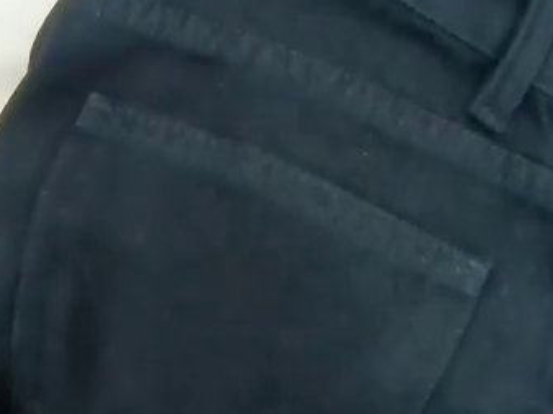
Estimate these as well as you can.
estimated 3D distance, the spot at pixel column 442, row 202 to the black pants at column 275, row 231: 4.9 cm
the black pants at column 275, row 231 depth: 15.3 cm
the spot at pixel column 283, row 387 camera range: 15.2 cm
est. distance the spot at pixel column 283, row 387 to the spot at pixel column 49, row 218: 7.6 cm
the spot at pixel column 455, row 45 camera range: 16.7 cm
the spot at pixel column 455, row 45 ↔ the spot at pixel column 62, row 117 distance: 11.4 cm
